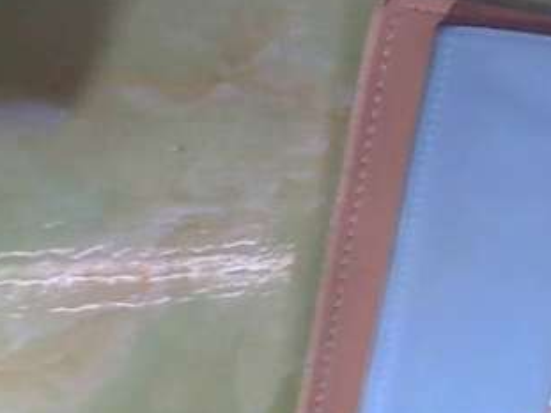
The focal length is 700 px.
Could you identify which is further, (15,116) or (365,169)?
(365,169)

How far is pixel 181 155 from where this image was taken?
0.396ft

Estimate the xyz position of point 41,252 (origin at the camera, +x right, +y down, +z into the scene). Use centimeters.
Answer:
(-3.8, 0.7, 11.5)

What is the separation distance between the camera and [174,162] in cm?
12.0

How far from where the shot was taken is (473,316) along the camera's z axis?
0.506 feet

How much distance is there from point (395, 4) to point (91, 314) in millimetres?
77

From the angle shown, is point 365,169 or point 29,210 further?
point 365,169

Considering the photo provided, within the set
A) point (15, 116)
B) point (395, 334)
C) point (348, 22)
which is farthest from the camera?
point (395, 334)

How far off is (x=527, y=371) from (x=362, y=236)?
62 millimetres

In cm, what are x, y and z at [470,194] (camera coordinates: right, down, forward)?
(4.0, -0.3, 14.2)

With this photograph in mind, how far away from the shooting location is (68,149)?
11.1cm

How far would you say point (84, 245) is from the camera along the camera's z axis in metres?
0.118

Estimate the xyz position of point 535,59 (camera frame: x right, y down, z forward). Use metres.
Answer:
(0.053, -0.030, 0.138)

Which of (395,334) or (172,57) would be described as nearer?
(172,57)

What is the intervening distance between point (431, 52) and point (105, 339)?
7.9cm

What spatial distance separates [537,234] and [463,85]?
4.3 centimetres

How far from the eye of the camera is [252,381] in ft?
0.479

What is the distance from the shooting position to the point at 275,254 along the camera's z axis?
138 mm

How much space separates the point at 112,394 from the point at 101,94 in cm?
5.6

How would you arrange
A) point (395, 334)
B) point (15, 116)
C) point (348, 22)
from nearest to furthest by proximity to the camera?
point (15, 116)
point (348, 22)
point (395, 334)

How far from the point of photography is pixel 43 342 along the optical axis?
4.79 inches

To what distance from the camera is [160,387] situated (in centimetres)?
13.6

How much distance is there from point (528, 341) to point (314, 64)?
0.283ft
